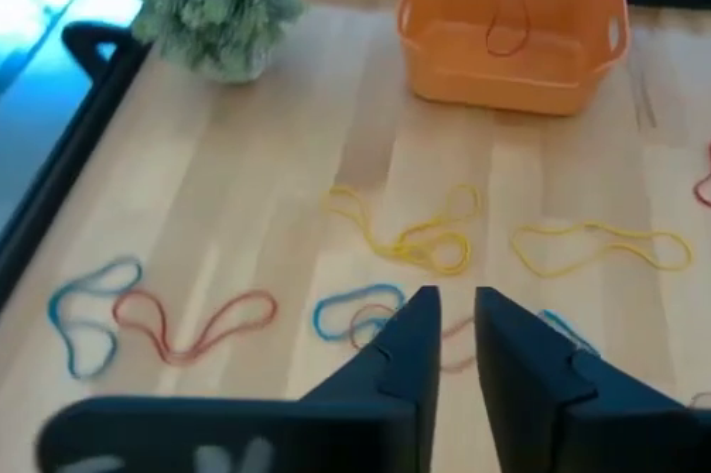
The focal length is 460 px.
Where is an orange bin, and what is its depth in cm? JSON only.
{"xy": [515, 34], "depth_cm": 50.2}
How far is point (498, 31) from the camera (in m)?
0.504
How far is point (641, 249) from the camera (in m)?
0.382
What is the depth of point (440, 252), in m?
0.383
